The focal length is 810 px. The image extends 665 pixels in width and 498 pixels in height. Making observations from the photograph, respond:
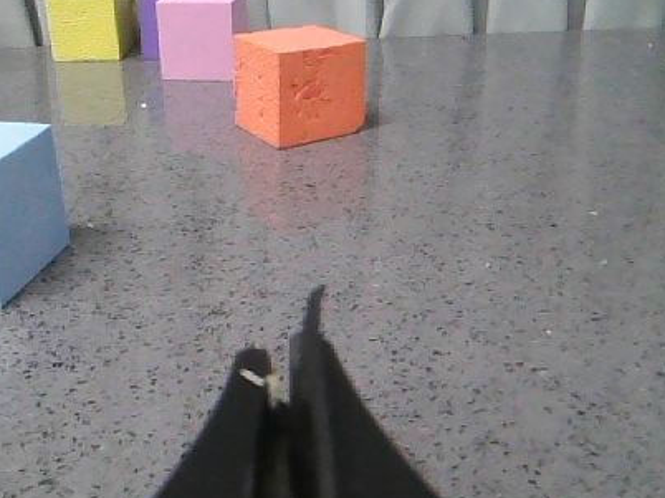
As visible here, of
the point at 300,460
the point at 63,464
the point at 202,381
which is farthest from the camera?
the point at 202,381

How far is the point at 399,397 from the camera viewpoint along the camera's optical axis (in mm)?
278

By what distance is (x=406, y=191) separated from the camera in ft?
1.417

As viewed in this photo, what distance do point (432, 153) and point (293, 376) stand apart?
39.0cm

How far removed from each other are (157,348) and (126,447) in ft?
0.176

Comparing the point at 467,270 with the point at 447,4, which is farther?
the point at 447,4

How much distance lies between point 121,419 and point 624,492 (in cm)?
15.2

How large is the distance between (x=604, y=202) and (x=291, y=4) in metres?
0.421

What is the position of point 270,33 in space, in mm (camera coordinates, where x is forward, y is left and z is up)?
(506, 39, 136)

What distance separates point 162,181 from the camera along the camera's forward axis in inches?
17.56

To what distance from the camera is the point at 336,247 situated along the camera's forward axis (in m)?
0.374

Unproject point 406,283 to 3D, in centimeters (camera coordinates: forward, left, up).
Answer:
(34.5, -3.0, -1.4)

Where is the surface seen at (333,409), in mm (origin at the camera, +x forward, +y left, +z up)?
(94, 0, -18)

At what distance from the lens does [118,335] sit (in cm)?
31.1

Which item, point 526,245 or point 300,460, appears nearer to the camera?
point 300,460

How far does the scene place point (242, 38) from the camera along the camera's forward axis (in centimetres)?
49.5

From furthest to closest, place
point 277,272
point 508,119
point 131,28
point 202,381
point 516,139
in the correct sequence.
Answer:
point 131,28 → point 508,119 → point 516,139 → point 277,272 → point 202,381

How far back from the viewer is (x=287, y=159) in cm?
47.5

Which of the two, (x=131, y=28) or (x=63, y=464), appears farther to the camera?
(x=131, y=28)

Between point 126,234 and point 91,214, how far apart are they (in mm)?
34

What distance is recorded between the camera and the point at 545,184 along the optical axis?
0.437 m

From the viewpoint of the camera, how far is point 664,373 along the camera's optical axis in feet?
0.956

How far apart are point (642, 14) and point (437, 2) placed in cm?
18.9
